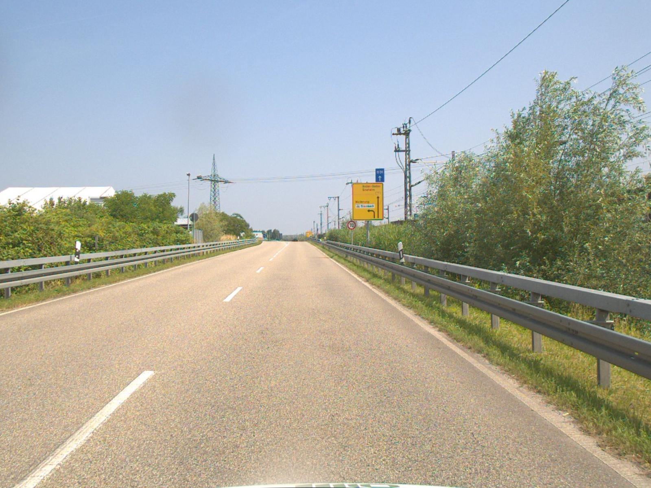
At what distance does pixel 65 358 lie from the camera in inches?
309

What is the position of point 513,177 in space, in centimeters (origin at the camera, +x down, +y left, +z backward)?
(-143, -420, -1475)

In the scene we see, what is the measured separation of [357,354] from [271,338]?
1661mm

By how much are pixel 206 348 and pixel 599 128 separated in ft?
35.1

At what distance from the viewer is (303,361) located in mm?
7869

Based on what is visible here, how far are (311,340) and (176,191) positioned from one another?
3497 cm

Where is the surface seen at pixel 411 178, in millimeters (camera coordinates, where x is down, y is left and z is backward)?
(-5543, -7681, -58691)

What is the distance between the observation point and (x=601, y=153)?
1558 cm

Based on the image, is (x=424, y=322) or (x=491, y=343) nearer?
(x=491, y=343)

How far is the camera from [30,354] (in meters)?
8.15

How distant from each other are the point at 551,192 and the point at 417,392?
1036 cm

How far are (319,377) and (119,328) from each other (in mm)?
4601

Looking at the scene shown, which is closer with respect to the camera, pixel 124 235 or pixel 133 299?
pixel 133 299

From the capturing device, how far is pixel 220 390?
6455mm

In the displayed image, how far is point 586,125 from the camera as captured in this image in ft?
48.8

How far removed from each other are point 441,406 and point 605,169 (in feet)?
39.5

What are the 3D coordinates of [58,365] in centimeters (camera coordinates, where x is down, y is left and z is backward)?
(133, 306, -747)

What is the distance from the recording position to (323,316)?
1206cm

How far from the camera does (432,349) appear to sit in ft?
28.8

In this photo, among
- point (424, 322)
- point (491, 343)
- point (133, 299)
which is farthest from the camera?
point (133, 299)

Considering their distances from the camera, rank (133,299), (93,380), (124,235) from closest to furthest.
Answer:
1. (93,380)
2. (133,299)
3. (124,235)

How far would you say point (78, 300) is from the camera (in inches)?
573

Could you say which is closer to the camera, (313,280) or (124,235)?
(313,280)
